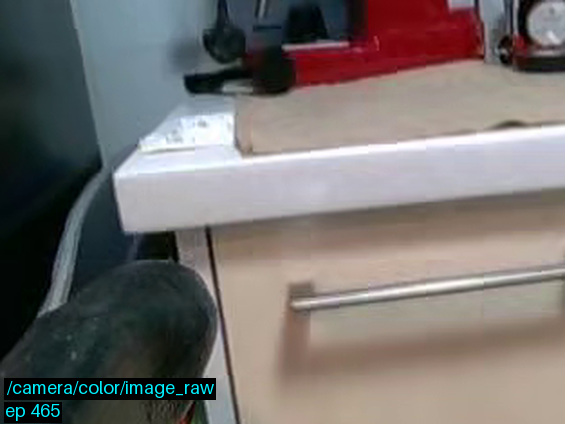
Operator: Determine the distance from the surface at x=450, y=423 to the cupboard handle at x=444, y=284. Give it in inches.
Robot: Around 4.4 inches.
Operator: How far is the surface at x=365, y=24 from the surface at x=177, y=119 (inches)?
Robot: About 9.9 inches, straight-line.
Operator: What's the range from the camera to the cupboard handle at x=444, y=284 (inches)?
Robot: 17.8 inches from the camera.
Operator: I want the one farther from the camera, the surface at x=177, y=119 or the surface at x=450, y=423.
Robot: Farther: the surface at x=177, y=119
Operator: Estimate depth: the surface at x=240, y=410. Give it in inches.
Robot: The camera is 19.1 inches from the surface at x=240, y=410.
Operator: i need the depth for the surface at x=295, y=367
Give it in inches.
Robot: 18.8 inches, roughly.
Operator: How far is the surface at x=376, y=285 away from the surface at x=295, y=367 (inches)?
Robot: Roughly 3.0 inches.
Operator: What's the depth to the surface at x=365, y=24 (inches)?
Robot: Estimated at 30.1 inches.
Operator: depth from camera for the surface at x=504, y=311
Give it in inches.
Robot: Depth: 18.5 inches.
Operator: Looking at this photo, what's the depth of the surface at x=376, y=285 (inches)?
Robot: The surface at x=376, y=285 sits about 18.0 inches away.
